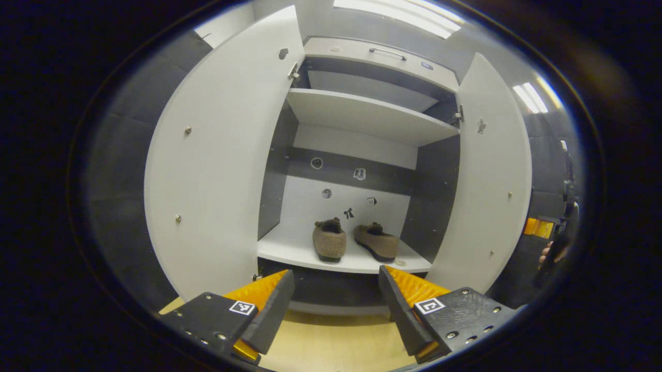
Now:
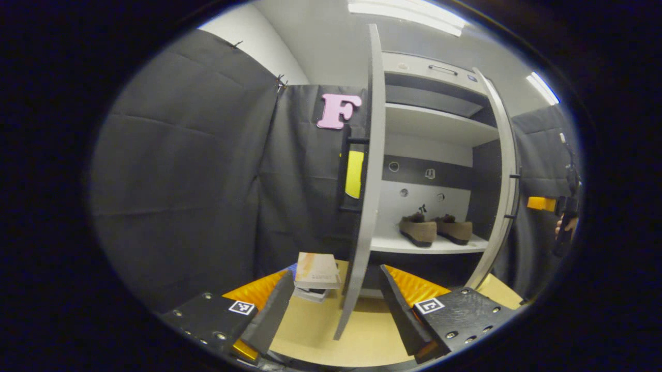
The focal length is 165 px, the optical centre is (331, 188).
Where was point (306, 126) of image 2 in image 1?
hidden
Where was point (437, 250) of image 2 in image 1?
[347, 268]
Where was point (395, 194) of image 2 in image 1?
[315, 194]
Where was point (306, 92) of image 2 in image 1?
hidden
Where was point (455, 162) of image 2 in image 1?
[394, 163]
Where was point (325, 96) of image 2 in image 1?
hidden
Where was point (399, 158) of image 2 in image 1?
[323, 154]
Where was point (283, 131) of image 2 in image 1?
hidden
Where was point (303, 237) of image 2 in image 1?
hidden
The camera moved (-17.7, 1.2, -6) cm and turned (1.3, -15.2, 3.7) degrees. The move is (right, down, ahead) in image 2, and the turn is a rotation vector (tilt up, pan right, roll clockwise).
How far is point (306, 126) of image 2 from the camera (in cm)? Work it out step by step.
Same point in image 1: hidden, so can't triangulate
Depth ≈ 105.3 cm
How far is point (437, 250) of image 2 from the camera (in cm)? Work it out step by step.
Same point in image 1: (347, 268)
Lens distortion: too large to triangulate
Depth ≈ 38.7 cm
